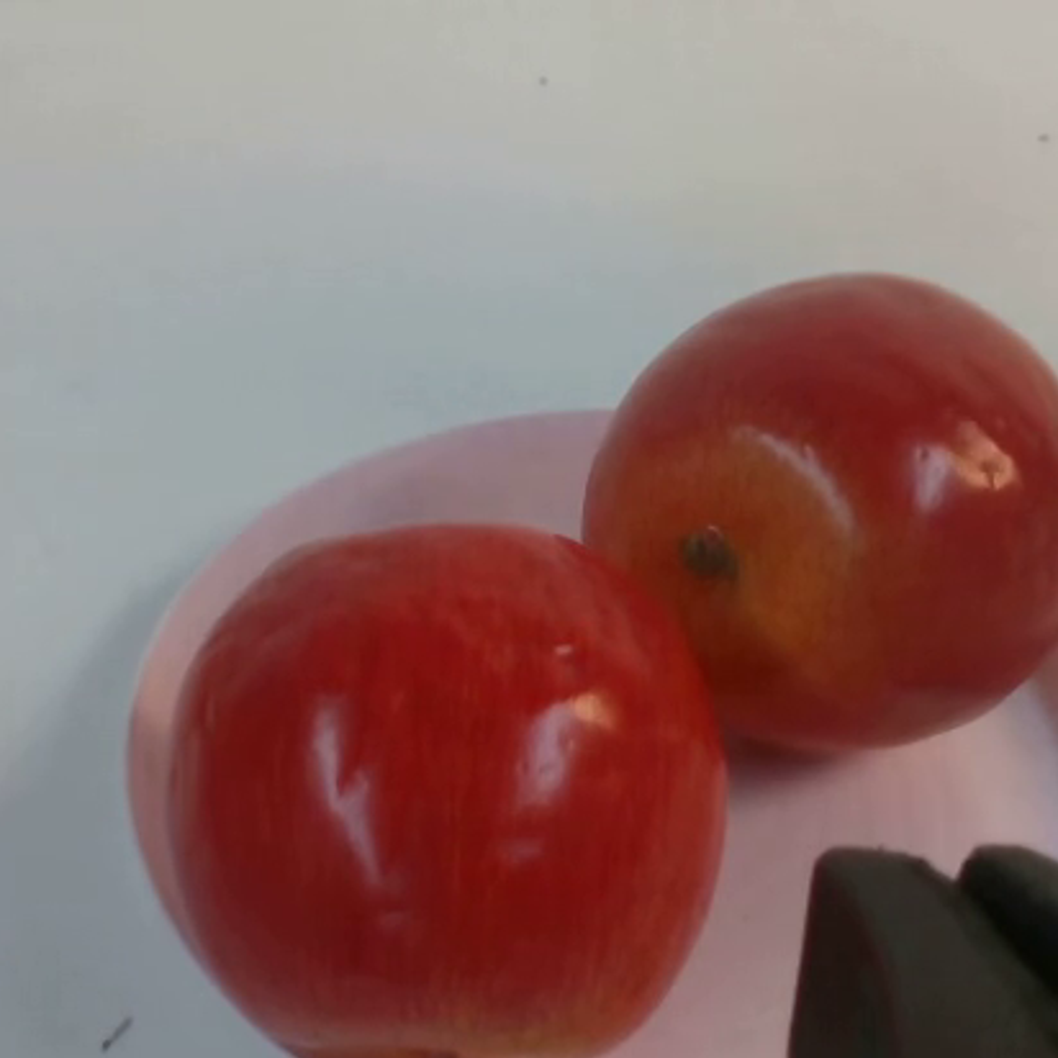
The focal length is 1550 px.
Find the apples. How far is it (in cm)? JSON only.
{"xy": [448, 784], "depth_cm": 19.1}
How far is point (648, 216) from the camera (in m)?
0.44
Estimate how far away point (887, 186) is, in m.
0.45
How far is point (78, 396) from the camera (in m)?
0.39
